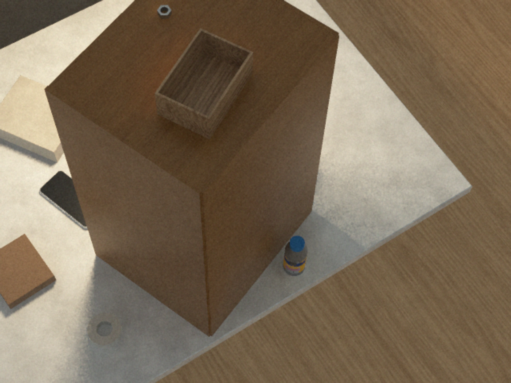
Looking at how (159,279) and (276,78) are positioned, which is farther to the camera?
(159,279)

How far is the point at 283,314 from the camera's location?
2686 millimetres

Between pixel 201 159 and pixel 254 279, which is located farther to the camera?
pixel 254 279

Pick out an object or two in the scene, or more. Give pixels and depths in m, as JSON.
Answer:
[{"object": "bin", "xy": [204, 83], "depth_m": 1.485}]

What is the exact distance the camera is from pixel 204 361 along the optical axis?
2.620 metres

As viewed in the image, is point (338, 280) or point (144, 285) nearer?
point (144, 285)

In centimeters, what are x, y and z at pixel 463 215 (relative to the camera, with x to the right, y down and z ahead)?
(60.3, 6.8, 283.8)

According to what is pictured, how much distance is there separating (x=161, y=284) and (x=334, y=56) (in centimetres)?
58.8

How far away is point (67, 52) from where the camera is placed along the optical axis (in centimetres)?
226.2

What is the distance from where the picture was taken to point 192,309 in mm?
1873

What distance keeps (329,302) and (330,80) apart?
3.862 ft

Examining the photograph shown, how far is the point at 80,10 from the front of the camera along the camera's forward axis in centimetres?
231.6

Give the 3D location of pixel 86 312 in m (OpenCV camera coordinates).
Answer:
(-0.340, 0.243, 1.970)

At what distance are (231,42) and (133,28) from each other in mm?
178

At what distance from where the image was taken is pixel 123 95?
1476mm

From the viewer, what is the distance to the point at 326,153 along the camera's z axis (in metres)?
2.151

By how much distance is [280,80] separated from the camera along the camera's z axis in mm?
1493

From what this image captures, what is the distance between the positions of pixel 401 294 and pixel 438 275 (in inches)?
4.84
